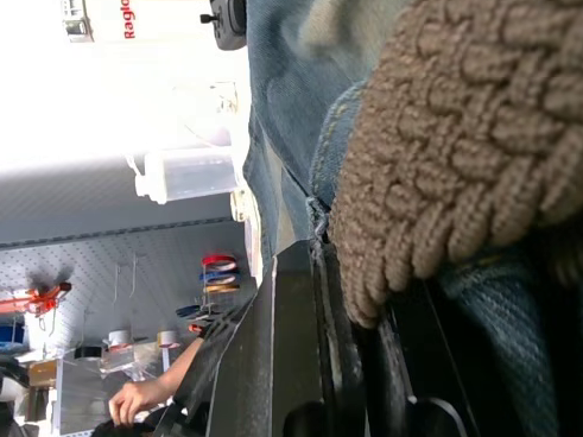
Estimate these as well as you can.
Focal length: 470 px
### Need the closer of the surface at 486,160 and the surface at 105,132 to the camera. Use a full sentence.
Checking the surface at 486,160 against the surface at 105,132, the one with less depth is the surface at 486,160.

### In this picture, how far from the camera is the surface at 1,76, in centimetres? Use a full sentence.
The distance from the camera to the surface at 1,76 is 66.3 cm.

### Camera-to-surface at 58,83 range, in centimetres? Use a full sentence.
From the lens, the surface at 58,83 is about 68.4 cm away.

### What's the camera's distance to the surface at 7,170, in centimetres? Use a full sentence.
The distance from the camera to the surface at 7,170 comes out to 84.9 cm.

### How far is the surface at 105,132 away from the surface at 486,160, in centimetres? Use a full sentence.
The actual distance between the surface at 105,132 and the surface at 486,160 is close to 82.5 cm.

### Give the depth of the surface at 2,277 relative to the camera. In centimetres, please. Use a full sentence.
In this image, the depth of the surface at 2,277 is roughly 111.7 cm.

